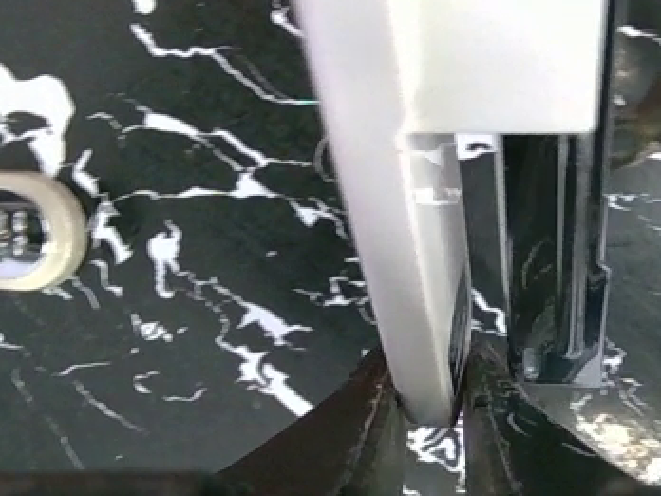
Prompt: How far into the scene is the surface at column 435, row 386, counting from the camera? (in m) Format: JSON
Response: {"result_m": 0.112}

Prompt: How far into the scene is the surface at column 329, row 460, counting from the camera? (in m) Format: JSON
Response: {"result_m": 0.086}

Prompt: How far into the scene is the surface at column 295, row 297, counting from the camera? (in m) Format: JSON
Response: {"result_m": 0.236}

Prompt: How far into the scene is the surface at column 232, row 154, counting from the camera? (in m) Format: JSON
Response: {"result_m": 0.235}

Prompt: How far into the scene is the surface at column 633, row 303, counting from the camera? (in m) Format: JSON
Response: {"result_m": 0.213}

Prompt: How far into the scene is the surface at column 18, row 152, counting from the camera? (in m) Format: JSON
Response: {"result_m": 0.250}

